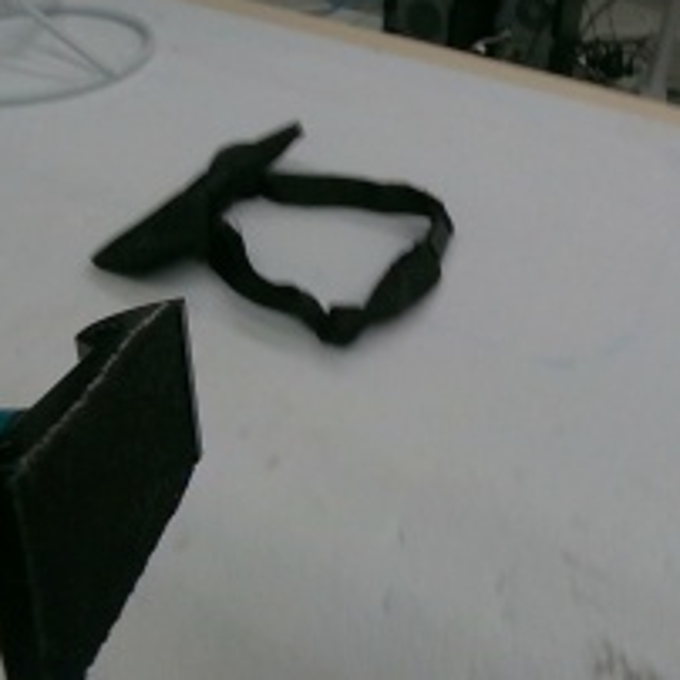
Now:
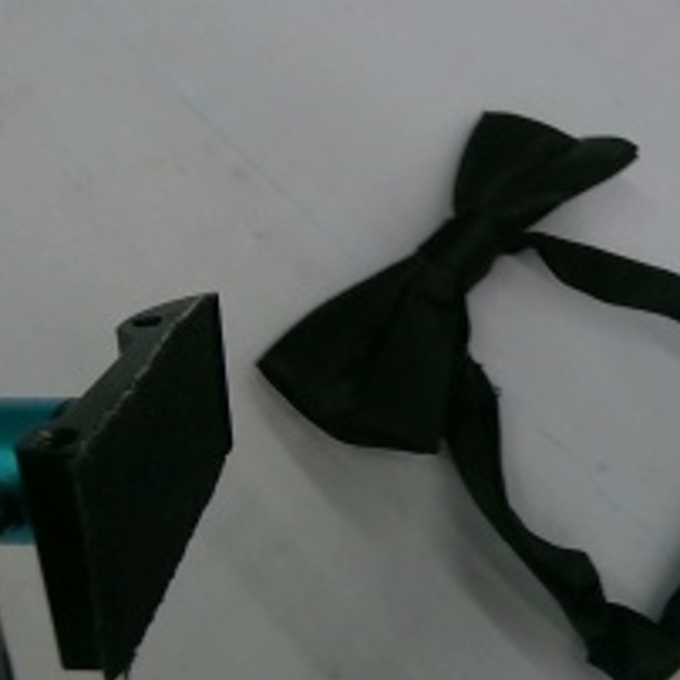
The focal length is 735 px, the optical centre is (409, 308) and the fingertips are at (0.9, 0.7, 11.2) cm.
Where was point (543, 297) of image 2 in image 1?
[272, 211]
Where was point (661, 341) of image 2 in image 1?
[348, 220]
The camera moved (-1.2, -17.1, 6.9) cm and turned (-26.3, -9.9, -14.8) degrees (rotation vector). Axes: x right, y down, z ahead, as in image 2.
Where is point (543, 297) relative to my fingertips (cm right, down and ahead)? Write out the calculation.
Match in image 1: (272, 211)
Lens distortion: small
Corrected for the turn = (272, 211) rotated by (26.3, 9.9, 14.8) degrees = (471, -199)
Shift in y = -199 − 297 = -496 px
Pixels from centre = -199 − 308 = -507 px
Depth = (focal length × move down − pixels from centre × move ahead) / shift = (735 × (-17.1) − (-507) × 6.9) / (-496) = (-12568.5 − (-3498.3)) / (-496) = -9070.2 / (-496) = 18.3 cm
Right of the camera = (x − centre x) × depth / focal length = (543 − 409) × 18.3 / 735 = 3.3 cm
Down from the camera = (y − centre y) × depth / focal length = (297 − 308) × 18.3 / 735 = -0.3 cm
From the fingertips = (right, down, depth) − fingertips = (3.3, -0.3, 18.3) − (0.9, 0.7, 11.2) = (2.4, -1.0, 7.1) cm
Between the fingers? no
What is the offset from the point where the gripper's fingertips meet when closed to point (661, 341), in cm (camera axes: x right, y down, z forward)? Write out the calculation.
Match in image 1: (348, 220)
Lens distortion: small
Corrected for the turn = (348, 220) rotated by (26.3, 9.9, 14.8) degrees = (556, -167)
Shift in y = -167 − 341 = -508 px
Pixels from centre = -167 − 308 = -475 px
Depth = (focal length × move down − pixels from centre × move ahead) / shift = (735 × (-17.1) − (-475) × 6.9) / (-508) = (-12568.5 − (-3277.5)) / (-508) = -9291 / (-508) = 18.3 cm
Right of the camera = (x − centre x) × depth / focal length = (661 − 409) × 18.3 / 735 = 6.3 cm
Down from the camera = (y − centre y) × depth / focal length = (341 − 308) × 18.3 / 735 = 0.8 cm
From the fingertips = (right, down, depth) − fingertips = (6.3, 0.8, 18.3) − (0.9, 0.7, 11.2) = (5.4, 0.1, 7.1) cm
Between the fingers? no
